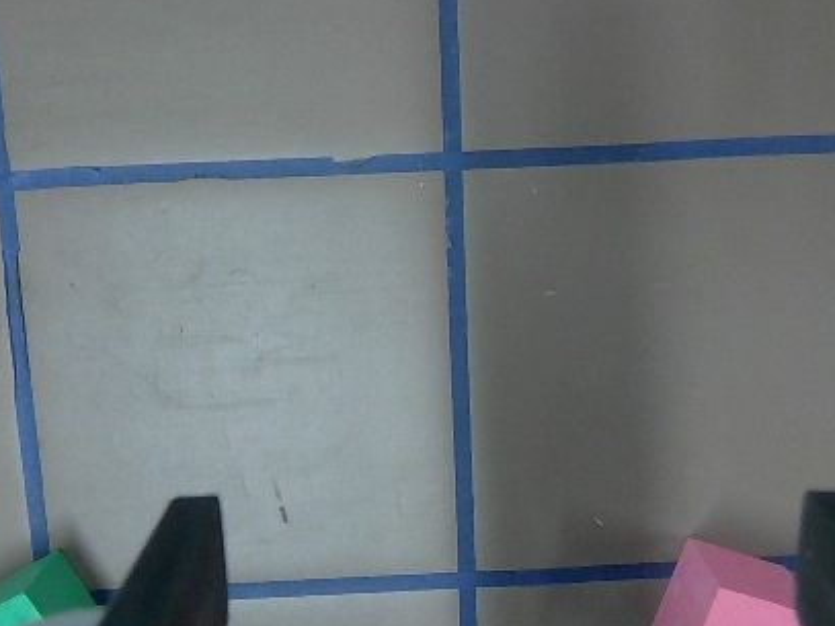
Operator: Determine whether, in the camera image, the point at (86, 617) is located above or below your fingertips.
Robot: below
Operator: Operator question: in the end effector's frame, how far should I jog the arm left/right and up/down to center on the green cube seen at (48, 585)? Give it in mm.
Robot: left 228, down 194
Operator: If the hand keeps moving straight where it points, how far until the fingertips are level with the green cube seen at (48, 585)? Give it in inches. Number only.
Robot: 12.3
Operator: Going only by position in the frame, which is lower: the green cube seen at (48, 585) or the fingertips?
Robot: the green cube seen at (48, 585)
